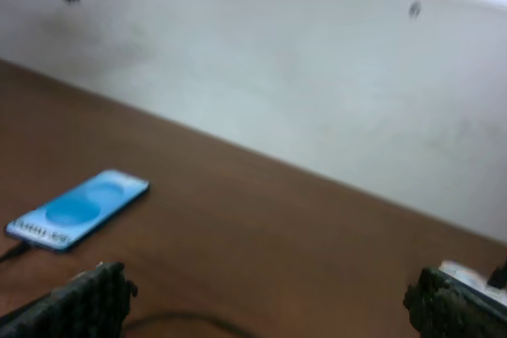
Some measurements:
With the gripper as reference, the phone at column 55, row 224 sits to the left.
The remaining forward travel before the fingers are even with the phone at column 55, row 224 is 8.1 inches.
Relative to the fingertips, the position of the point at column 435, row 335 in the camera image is lower.
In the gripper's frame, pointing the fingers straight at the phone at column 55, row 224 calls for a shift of 9.6 inches to the left and 5.0 inches down.
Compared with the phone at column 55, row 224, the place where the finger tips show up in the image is lower.
